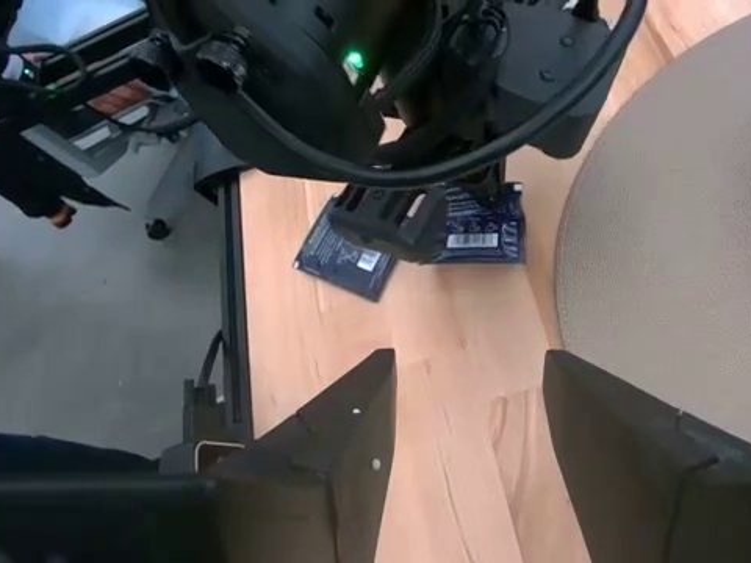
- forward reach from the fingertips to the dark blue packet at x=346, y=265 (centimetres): 23.6
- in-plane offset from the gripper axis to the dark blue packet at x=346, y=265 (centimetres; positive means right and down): [-6.6, 5.4]
